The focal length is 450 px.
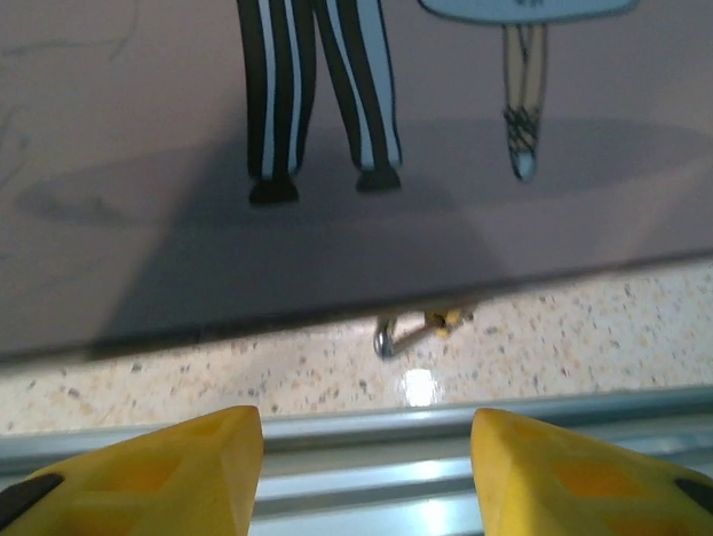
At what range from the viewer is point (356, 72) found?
0.06 meters

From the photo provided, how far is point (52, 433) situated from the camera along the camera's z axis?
5.63 inches

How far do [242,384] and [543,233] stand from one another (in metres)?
0.12

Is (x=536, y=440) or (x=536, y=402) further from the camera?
(x=536, y=402)

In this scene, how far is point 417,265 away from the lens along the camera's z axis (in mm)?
67

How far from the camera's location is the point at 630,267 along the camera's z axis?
76 millimetres

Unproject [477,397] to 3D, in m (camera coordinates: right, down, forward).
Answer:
(0.049, 0.052, 0.179)

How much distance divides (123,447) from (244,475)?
0.02 meters

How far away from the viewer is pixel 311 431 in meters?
0.17

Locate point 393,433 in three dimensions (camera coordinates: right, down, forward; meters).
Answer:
(0.014, 0.065, 0.174)

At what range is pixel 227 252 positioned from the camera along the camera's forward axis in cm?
6.1

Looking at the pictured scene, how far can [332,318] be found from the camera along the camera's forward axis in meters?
0.07

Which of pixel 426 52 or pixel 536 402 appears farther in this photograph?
pixel 536 402

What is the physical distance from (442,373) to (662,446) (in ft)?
0.40

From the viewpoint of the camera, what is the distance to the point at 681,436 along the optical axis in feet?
0.69

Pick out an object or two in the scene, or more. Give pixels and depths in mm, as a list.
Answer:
- padlock (420, 328): 164 mm
- speckled table (634, 325): 190 mm
